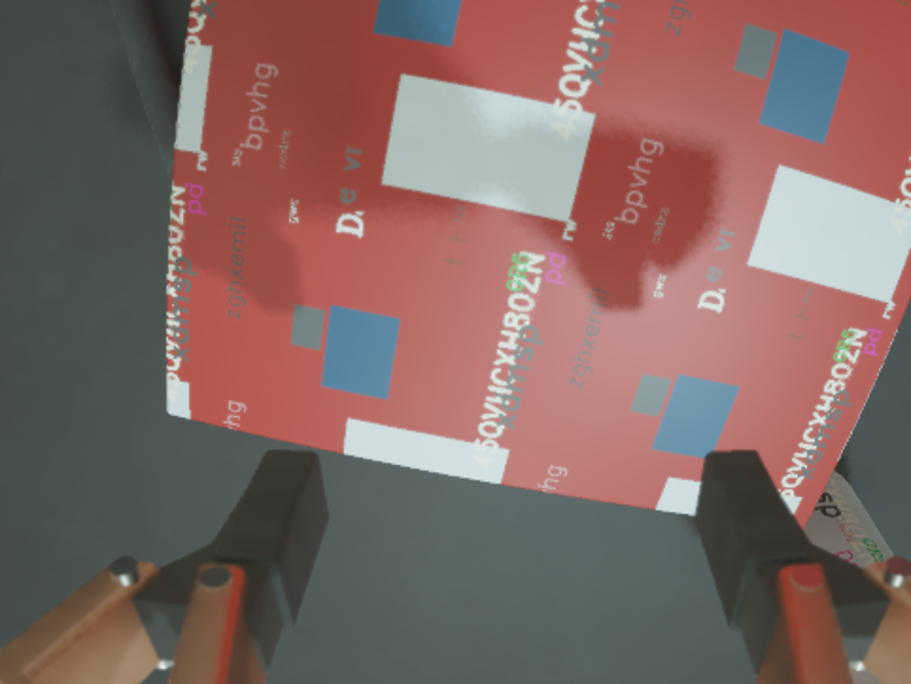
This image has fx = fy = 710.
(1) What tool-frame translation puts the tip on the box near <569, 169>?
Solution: Should be 0.013 m to the right, 0.045 m up and 0.057 m forward.
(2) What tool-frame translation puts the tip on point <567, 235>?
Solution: Should be 0.013 m to the right, 0.030 m up and 0.057 m forward.
